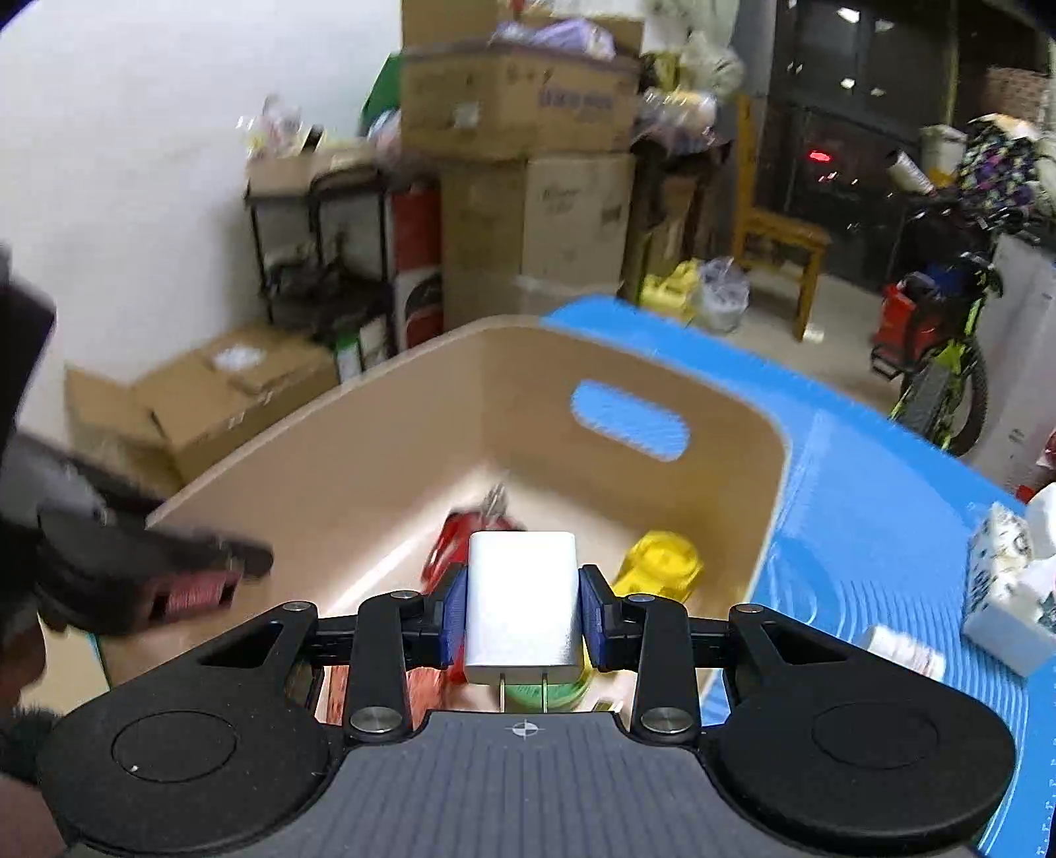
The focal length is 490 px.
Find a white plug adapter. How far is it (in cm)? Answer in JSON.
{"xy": [522, 601], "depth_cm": 12.2}
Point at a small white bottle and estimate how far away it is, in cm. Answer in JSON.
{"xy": [905, 651], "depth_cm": 21.1}
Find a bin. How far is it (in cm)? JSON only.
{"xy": [410, 423], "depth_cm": 27.8}
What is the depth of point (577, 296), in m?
1.055
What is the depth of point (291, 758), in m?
0.046
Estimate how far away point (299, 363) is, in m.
0.905
